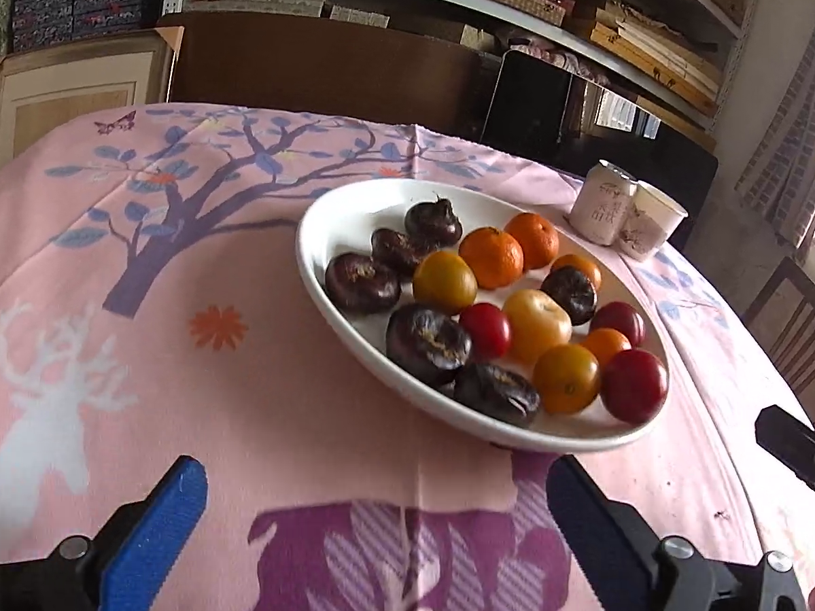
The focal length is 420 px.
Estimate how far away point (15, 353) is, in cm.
15.4
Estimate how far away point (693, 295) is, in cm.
38.6
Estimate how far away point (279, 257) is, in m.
0.26
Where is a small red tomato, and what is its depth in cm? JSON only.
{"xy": [635, 377], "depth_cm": 17.7}
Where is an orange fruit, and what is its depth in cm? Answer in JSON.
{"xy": [491, 251], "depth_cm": 25.7}
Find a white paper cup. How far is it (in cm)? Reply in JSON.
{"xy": [654, 217], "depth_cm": 38.6}
